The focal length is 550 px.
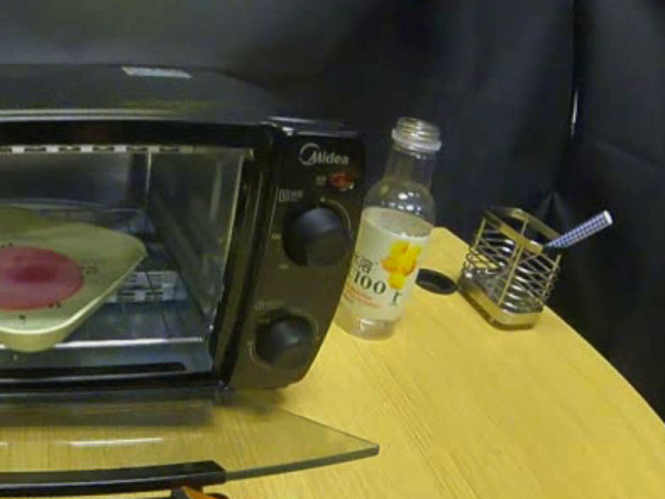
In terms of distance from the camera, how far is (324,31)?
0.65 metres

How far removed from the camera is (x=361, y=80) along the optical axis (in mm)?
700

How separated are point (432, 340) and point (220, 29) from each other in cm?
44.0

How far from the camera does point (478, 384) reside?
1.351 feet

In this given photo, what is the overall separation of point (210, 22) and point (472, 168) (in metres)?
0.49

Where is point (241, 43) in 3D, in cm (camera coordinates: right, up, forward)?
(-8.6, 27.6, 60.4)

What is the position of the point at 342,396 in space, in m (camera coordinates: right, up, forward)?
(0.013, -0.109, 0.359)

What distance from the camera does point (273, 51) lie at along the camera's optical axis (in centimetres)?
62.6

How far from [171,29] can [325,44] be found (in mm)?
199

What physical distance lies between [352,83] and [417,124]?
0.34 metres

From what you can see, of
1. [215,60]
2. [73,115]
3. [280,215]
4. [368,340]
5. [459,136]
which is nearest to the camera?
[73,115]

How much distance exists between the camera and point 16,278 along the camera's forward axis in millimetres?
276

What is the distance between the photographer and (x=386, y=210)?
0.39 metres

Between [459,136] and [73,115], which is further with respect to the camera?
[459,136]

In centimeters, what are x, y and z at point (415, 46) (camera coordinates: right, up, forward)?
(14.8, 31.0, 72.4)

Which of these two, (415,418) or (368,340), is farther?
(368,340)

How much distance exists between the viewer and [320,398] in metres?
0.35

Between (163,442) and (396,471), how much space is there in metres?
0.14

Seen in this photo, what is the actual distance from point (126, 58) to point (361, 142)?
15.79 inches

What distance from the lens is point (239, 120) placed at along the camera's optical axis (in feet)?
0.76

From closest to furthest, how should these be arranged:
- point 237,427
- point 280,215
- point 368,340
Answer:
point 280,215
point 237,427
point 368,340

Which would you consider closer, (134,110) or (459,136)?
(134,110)

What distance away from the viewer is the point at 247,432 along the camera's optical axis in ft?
0.99
